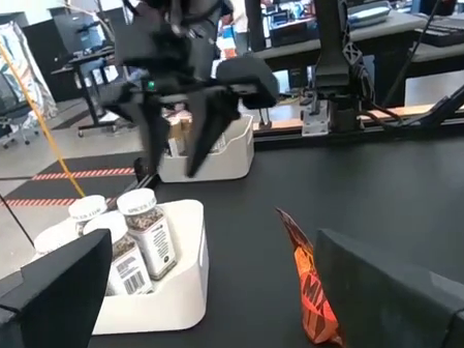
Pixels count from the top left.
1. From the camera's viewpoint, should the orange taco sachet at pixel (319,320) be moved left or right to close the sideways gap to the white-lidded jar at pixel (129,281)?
Left.
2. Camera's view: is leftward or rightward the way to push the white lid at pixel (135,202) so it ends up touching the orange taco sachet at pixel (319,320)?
Rightward.
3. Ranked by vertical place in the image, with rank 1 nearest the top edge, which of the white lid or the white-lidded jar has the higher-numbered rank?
The white-lidded jar.
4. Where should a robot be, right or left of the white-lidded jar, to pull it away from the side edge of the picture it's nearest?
Right.
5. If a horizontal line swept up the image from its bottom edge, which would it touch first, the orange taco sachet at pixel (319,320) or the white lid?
The orange taco sachet.
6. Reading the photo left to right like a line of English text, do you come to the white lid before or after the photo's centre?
Before.
